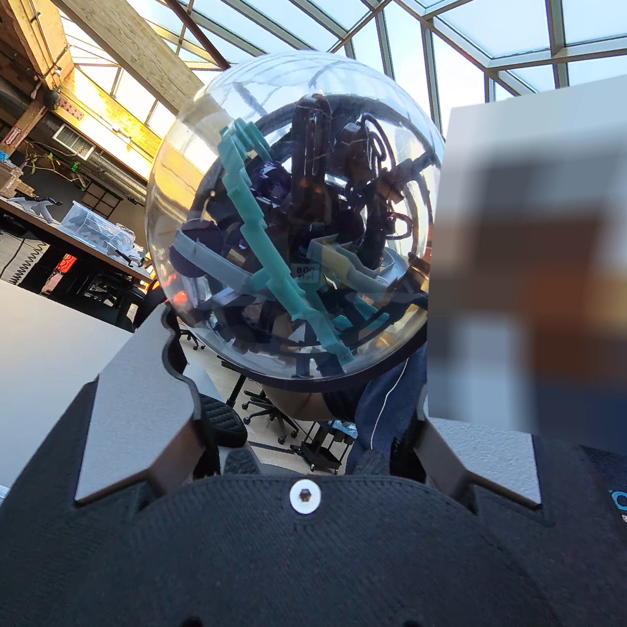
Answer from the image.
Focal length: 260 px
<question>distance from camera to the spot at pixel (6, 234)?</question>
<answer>10.8ft</answer>
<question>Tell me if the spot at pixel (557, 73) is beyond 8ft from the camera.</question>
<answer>yes</answer>
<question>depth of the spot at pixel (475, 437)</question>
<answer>0.2ft</answer>
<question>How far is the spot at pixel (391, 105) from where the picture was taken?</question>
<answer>0.3ft</answer>
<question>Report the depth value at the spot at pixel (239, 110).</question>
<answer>0.3ft</answer>
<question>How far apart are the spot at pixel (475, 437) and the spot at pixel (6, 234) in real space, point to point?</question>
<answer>17.0ft</answer>
